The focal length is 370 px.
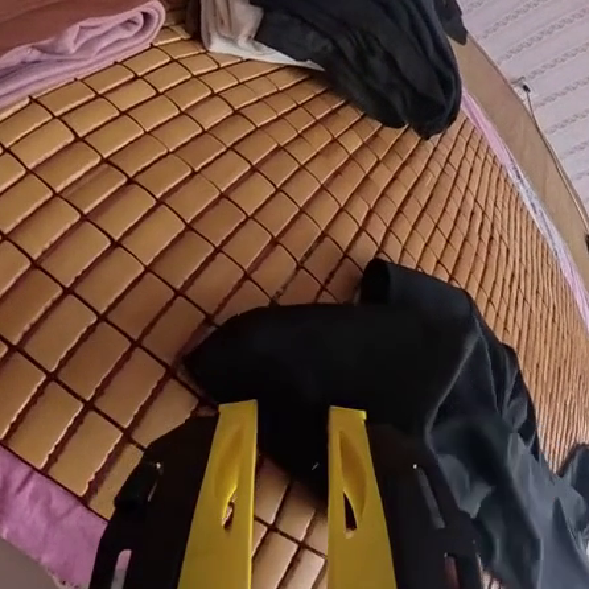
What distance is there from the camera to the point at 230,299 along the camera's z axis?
0.768 feet

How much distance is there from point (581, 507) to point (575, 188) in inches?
67.90

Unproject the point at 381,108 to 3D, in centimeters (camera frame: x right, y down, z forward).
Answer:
(9.4, -21.4, 40.1)

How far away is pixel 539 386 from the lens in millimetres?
505

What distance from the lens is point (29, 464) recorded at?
0.139m

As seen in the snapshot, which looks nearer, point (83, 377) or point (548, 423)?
point (83, 377)

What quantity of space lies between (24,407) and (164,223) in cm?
13.5

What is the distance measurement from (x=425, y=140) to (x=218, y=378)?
1.562 feet

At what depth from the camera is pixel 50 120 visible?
0.213 m

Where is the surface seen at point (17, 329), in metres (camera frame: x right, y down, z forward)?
(-0.141, 0.009, 0.160)

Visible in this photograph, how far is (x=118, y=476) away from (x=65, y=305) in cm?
9.4

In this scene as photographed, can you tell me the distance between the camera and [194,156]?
266 mm

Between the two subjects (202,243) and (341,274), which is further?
(341,274)

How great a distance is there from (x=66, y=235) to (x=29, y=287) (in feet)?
0.123

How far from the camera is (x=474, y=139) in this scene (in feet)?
2.250

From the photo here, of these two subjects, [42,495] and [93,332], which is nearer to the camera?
[42,495]

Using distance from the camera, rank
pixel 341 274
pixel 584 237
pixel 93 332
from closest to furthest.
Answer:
pixel 93 332 < pixel 341 274 < pixel 584 237

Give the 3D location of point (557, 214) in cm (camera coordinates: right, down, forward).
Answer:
(81.6, -30.4, 101.9)

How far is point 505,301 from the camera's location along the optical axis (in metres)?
0.497

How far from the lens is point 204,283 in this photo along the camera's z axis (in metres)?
0.229

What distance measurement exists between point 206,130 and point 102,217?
0.120m

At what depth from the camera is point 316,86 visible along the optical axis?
0.401m

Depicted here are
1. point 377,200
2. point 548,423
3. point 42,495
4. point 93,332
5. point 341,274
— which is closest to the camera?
point 42,495
